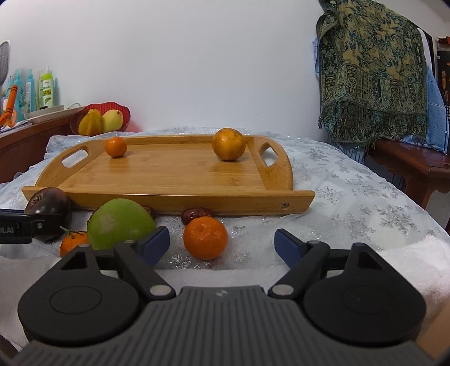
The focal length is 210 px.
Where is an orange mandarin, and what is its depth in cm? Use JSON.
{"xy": [205, 238], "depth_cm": 15.3}
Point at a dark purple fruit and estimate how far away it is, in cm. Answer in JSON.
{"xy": [48, 200], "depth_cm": 15.3}
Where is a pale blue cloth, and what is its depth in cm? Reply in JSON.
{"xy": [351, 203], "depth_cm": 23.3}
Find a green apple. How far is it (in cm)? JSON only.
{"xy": [121, 224], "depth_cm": 12.5}
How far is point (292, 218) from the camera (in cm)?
20.2
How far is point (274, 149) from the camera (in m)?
0.30
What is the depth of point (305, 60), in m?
0.65
